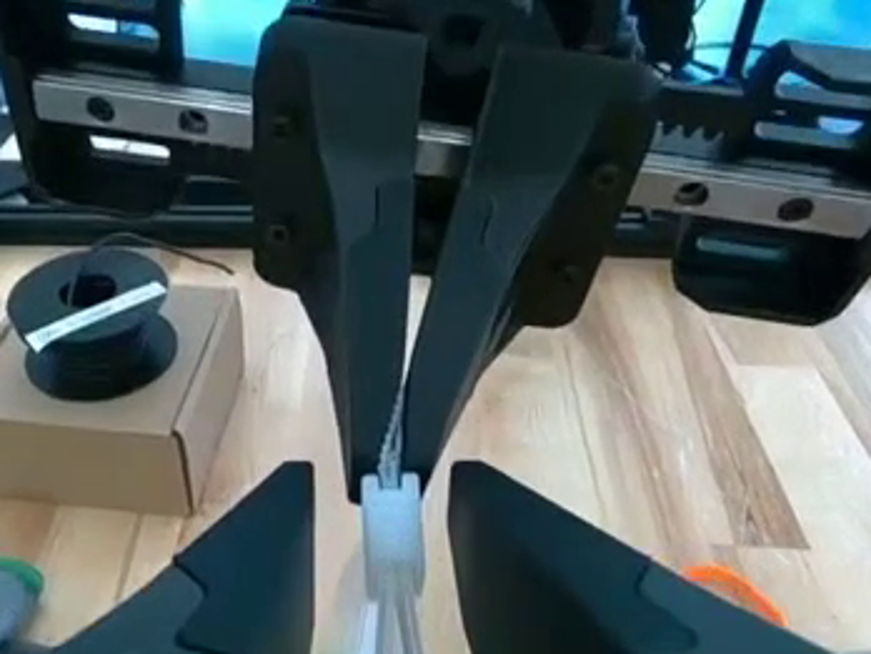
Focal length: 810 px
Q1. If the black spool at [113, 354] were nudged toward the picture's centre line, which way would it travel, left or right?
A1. right

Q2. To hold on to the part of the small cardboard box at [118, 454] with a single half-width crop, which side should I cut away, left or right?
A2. right

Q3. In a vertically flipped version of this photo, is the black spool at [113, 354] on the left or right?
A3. left

